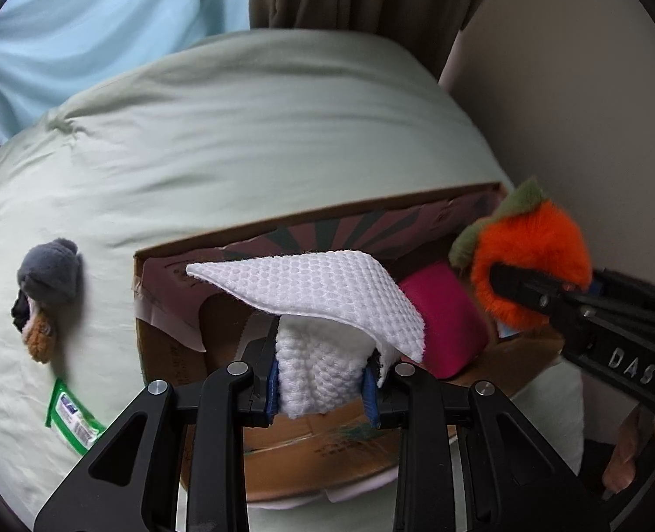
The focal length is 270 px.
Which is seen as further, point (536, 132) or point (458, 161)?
point (536, 132)

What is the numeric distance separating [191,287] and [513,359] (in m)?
0.281

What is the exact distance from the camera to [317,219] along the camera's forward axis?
0.585 ft

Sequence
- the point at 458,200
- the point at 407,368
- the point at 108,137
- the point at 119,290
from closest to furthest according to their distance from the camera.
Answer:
the point at 407,368 < the point at 458,200 < the point at 119,290 < the point at 108,137

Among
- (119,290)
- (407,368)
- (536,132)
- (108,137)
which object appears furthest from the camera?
(536,132)

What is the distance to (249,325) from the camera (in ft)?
0.741

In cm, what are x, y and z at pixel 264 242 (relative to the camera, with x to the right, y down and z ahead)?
(-4.3, -1.6, 18.0)

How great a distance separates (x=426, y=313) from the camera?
20.8 centimetres

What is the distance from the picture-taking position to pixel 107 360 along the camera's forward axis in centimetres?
20.3

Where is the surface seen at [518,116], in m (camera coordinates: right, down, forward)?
(0.425, -0.322, 0.410)

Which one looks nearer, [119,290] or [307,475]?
[307,475]

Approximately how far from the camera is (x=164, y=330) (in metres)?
0.160

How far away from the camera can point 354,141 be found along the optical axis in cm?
33.1

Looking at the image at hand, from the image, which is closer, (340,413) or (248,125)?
(340,413)

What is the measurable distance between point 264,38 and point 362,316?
532mm

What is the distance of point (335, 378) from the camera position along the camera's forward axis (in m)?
0.084

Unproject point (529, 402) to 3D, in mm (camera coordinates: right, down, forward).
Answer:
(238, 165, 218)

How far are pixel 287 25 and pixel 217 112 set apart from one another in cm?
32.7

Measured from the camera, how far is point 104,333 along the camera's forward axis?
0.212 m

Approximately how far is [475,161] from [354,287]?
379 millimetres

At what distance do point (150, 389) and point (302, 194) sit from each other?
26.1 cm

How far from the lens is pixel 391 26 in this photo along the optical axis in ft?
1.583

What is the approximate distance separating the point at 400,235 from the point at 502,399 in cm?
18.1
